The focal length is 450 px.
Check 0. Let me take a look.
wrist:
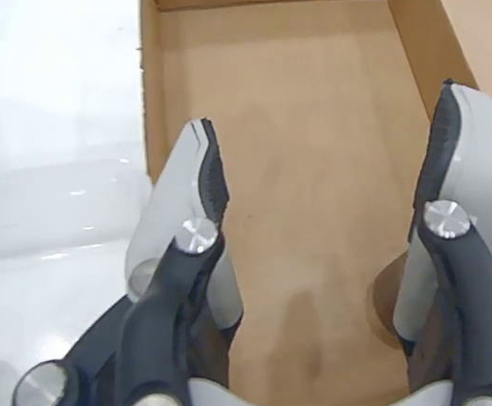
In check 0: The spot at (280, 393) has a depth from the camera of 0.288 m.
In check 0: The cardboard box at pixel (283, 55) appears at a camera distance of 0.358 m.
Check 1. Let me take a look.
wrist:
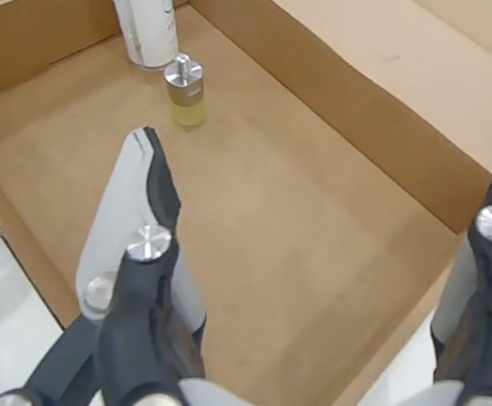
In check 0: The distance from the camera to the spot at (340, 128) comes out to 0.338 m.
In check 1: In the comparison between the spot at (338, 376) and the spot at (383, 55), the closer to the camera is the spot at (338, 376).
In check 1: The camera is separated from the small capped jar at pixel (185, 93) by 0.318 m.
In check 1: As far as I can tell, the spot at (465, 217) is 0.291 m from the camera.
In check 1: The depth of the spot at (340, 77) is 0.312 m.
